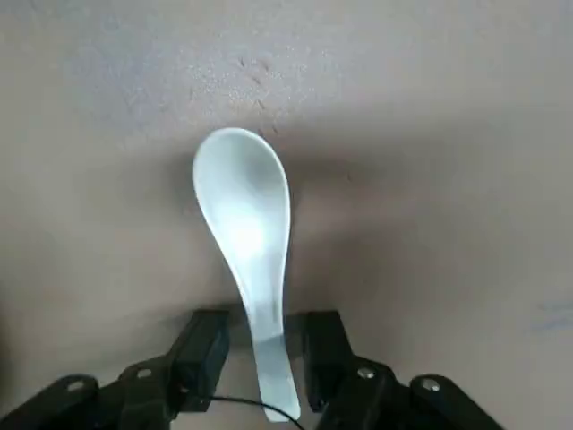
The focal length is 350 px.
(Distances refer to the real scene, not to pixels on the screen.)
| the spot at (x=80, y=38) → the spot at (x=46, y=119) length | 0.035 meters |
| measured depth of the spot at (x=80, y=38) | 0.131 meters |
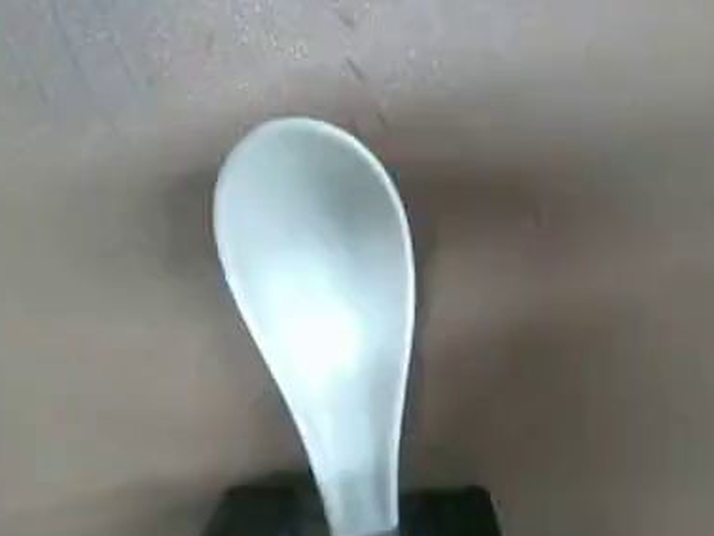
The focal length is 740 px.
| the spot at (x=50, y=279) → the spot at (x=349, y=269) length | 0.066 meters |
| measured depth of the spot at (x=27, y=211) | 0.153 meters |
